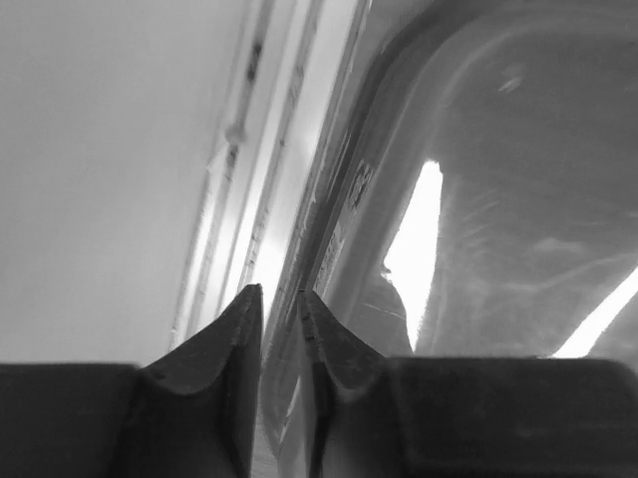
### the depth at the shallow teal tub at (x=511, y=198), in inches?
Roughly 11.1 inches from the viewpoint.

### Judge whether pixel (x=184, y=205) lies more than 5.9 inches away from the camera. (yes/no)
yes

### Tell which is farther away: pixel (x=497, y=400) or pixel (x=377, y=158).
My answer is pixel (x=377, y=158).

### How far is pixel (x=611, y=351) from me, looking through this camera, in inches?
Close to 11.8 inches.

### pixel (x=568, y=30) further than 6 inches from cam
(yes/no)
yes

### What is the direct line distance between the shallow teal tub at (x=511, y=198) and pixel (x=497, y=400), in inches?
About 10.8 inches.

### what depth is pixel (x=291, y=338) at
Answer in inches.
Approximately 12.5 inches.

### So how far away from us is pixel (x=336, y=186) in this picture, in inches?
Approximately 11.4 inches.

